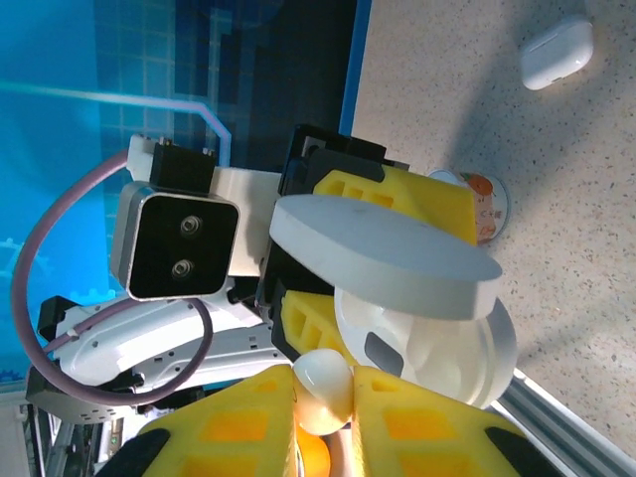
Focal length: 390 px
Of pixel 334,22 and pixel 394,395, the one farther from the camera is pixel 334,22.
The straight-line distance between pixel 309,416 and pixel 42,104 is six hundred eighty-six millimetres.
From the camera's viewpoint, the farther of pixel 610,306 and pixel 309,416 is pixel 610,306.
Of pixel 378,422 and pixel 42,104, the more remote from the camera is pixel 42,104.
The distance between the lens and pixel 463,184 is three hundred sixty-five millimetres.
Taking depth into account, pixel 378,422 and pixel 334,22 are seven hundred fifty-three millimetres apart.
